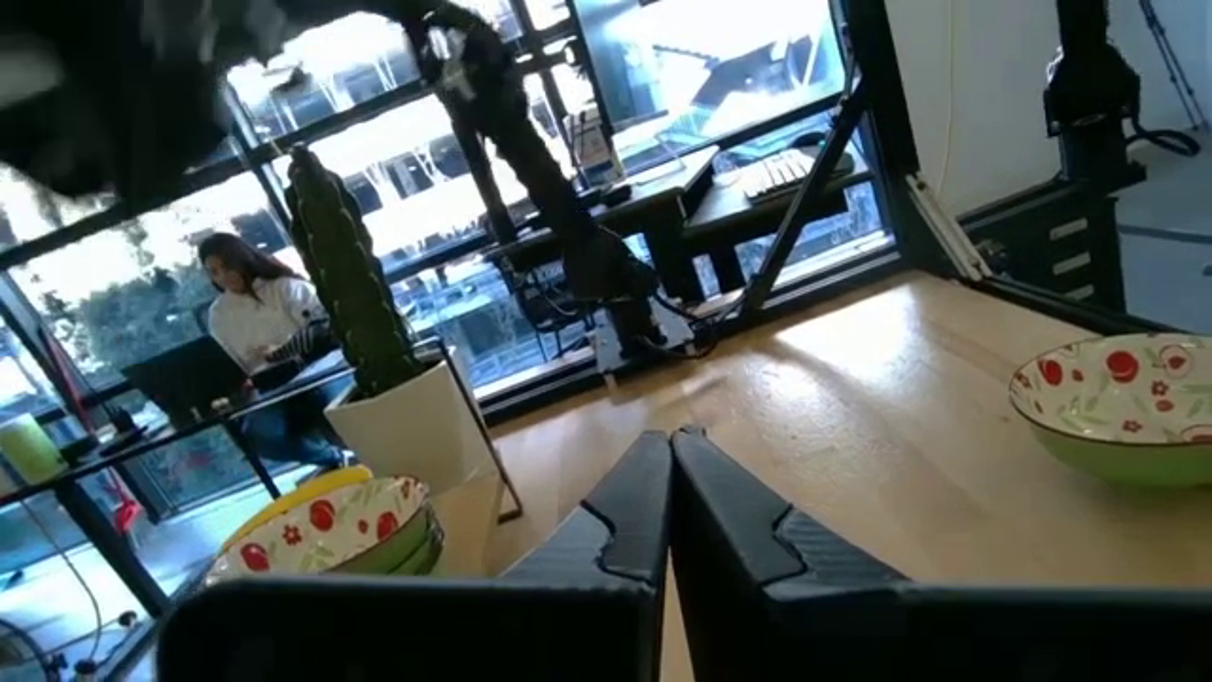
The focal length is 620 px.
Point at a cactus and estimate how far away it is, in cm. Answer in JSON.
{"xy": [330, 233], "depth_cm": 57.2}
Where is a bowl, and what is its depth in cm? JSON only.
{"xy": [1112, 394], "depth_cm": 37.8}
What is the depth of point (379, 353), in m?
0.597
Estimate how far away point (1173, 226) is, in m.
2.483
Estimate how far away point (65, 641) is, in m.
2.432
